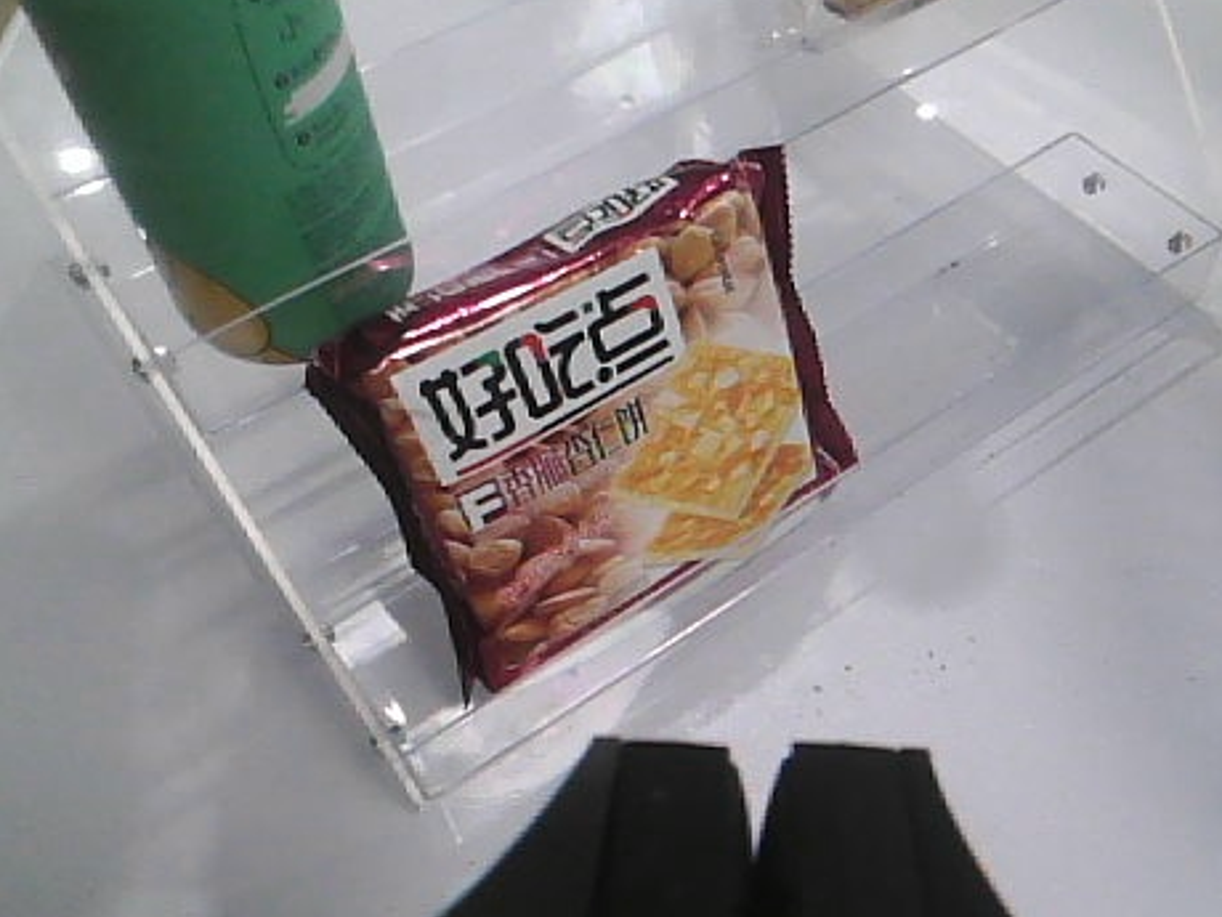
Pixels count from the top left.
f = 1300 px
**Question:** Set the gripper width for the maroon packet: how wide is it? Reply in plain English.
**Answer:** Maybe 5.3 inches.

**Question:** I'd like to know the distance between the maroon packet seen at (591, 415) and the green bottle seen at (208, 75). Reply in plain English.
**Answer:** Around 4.9 inches, point to point.

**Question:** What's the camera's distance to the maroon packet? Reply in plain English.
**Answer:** Its depth is about 14.3 inches.

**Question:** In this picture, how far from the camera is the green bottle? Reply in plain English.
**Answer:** Somewhere near 11.5 inches.

